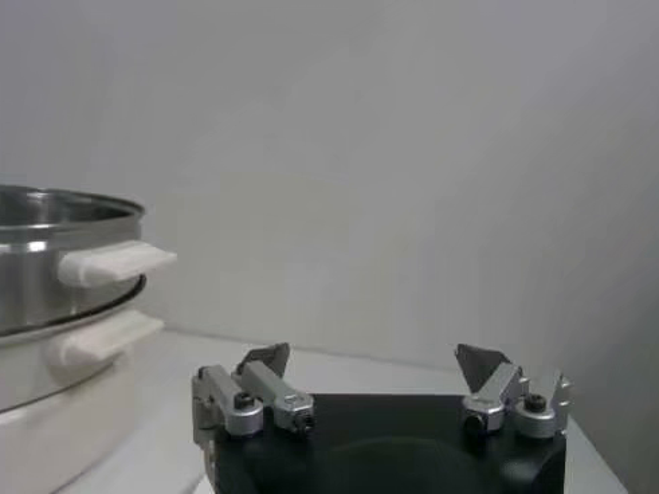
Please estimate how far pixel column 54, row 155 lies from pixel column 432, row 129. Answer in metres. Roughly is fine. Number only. 0.58
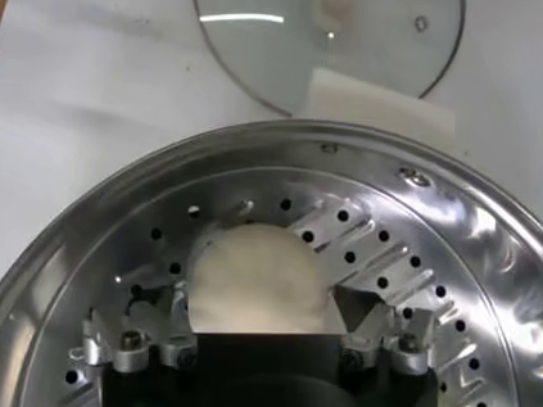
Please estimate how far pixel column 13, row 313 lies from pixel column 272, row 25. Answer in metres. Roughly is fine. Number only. 0.35
